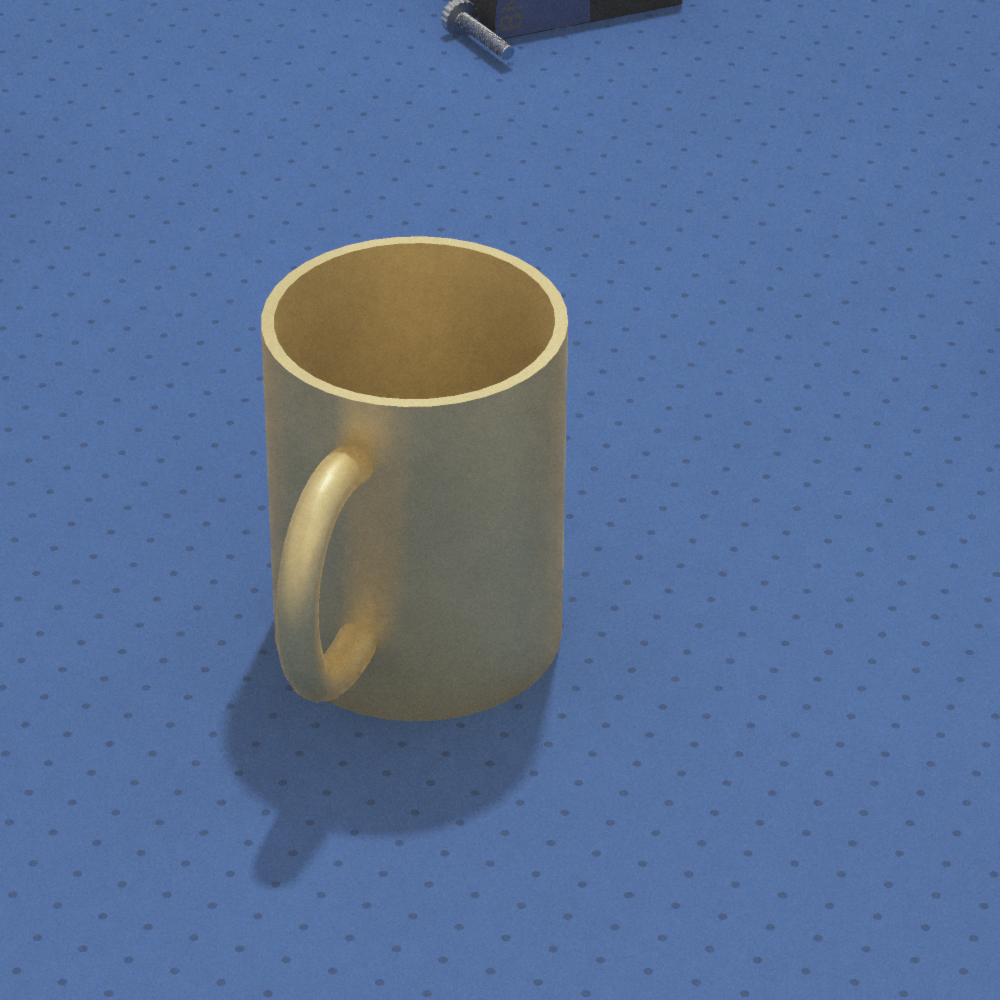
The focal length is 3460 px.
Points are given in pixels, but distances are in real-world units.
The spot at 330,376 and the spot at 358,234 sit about 0.171 m from each other.
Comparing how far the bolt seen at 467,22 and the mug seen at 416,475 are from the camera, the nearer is the mug.
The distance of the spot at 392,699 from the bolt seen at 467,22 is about 0.336 m.
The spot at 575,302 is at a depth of 0.990 m.
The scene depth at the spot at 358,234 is 1.019 m.
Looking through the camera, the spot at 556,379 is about 0.808 m away.
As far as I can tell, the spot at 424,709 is 0.839 m from the camera.
